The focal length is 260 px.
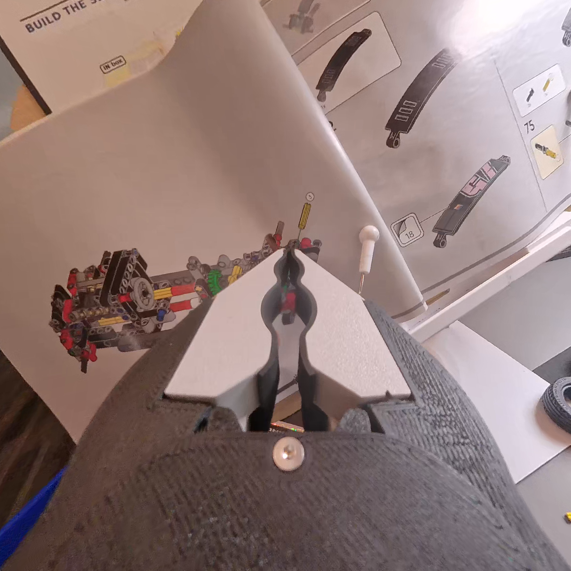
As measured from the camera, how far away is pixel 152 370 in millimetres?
72

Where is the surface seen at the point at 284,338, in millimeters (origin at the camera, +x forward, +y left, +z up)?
(148, 0, -29)

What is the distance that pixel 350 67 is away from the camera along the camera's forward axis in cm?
13.2

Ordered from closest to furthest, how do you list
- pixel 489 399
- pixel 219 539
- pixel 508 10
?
pixel 219 539 < pixel 508 10 < pixel 489 399

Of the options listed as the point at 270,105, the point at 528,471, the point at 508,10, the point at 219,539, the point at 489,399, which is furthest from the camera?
the point at 489,399

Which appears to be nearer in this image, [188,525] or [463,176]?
[188,525]

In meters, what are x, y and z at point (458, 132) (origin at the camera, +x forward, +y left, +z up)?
(0.143, -0.100, 0.088)

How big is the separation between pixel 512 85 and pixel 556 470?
0.924 feet

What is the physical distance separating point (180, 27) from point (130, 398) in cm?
17.5

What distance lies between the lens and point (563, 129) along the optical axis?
15.8 centimetres

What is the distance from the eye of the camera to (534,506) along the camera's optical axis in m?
0.20

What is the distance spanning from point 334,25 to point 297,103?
0.05m

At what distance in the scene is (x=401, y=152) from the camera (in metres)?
0.14

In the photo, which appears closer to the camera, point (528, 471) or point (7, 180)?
point (7, 180)

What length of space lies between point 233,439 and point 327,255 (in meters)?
0.10

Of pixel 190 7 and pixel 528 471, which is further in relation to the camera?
pixel 528 471

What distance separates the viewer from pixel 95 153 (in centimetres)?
11.9

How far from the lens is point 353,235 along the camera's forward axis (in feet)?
0.46

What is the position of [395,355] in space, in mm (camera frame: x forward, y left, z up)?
(75, -32, -20)

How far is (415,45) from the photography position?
133mm

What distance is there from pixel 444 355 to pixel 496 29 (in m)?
0.28

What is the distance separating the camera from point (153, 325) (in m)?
0.14

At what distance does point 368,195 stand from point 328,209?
0.03 m
